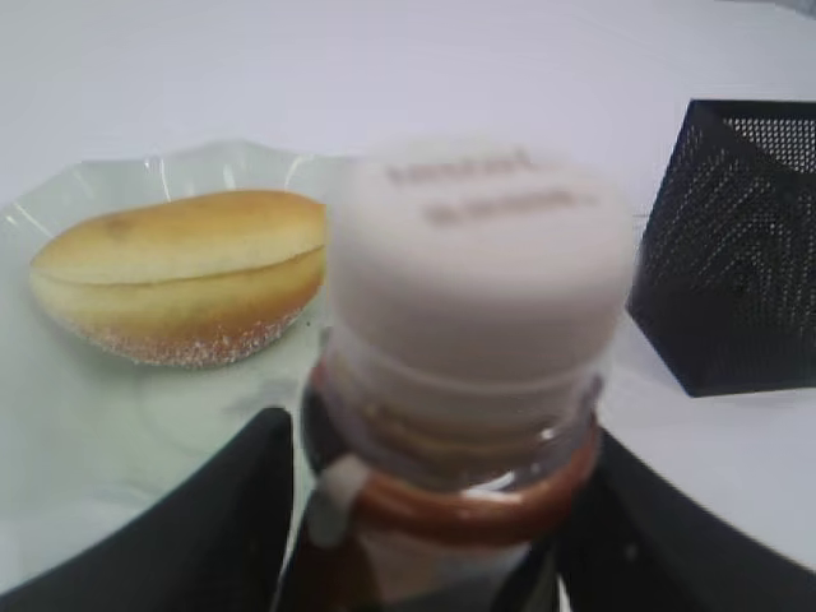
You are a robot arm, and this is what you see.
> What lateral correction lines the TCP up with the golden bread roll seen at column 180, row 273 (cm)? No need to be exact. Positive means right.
-9
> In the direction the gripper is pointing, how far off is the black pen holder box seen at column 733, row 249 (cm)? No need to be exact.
14
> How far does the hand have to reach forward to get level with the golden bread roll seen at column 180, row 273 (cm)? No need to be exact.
12
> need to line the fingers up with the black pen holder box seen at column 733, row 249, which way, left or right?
right
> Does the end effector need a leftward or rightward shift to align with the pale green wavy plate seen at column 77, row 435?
left
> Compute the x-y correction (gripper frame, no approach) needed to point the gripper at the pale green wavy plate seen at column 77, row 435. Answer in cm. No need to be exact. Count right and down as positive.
-12, 6
